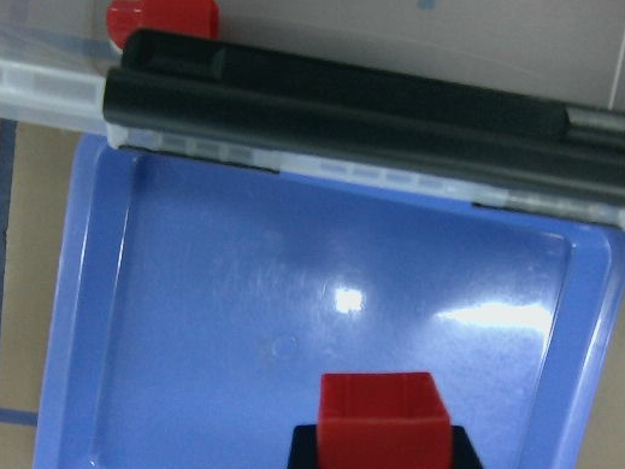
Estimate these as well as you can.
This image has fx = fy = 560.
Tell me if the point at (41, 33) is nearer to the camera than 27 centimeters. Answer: no
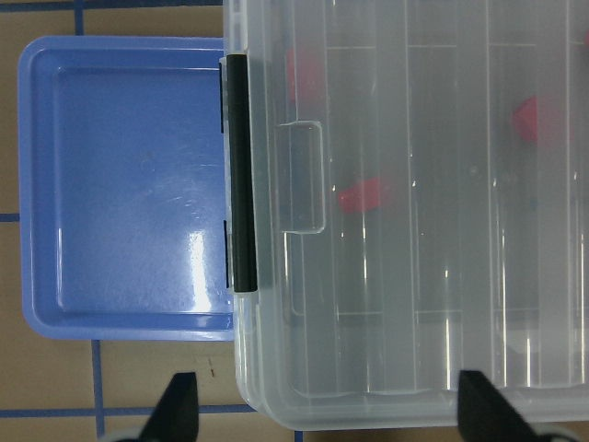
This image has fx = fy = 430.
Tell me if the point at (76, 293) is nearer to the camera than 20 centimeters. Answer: no
